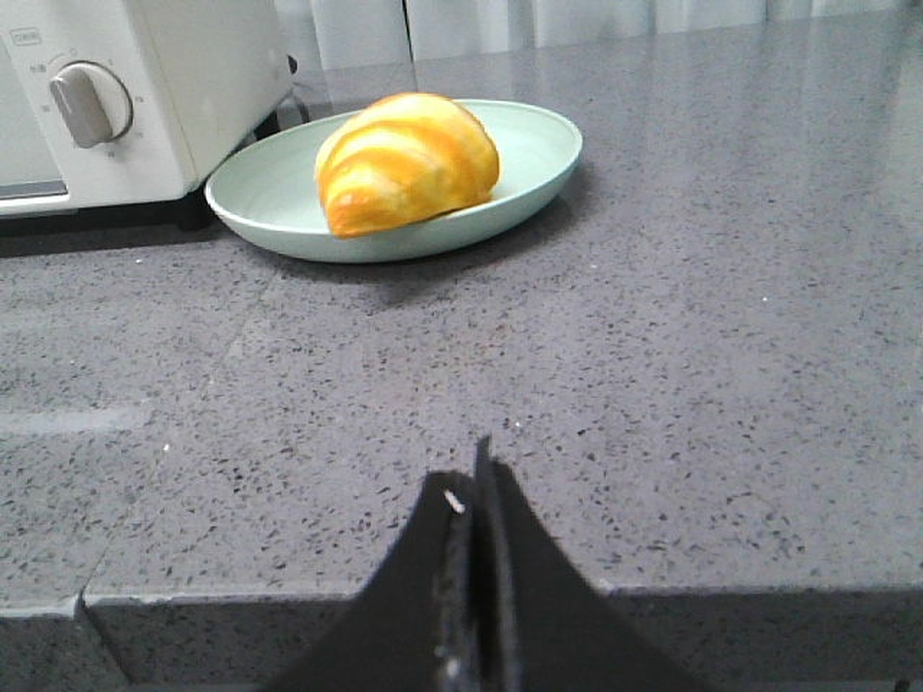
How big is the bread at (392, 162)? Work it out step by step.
Physical span ≈ 7.8 cm
Edges: (316, 184), (489, 135)
Span in the image = √((489 − 316)² + (184 − 135)²) = 180 px
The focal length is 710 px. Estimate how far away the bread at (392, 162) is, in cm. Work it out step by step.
Distance from the camera = focal length × physical span ÷ span in the image = 710 × 7.8 ÷ 180 = 30.8 cm
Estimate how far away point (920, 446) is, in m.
0.198
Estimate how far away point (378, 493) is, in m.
0.206
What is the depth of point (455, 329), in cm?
27.6
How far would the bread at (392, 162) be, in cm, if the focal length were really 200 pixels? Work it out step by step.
Distance from the camera = focal length × physical span ÷ span in the image = 200 × 7.8 ÷ 180 = 8.7 cm
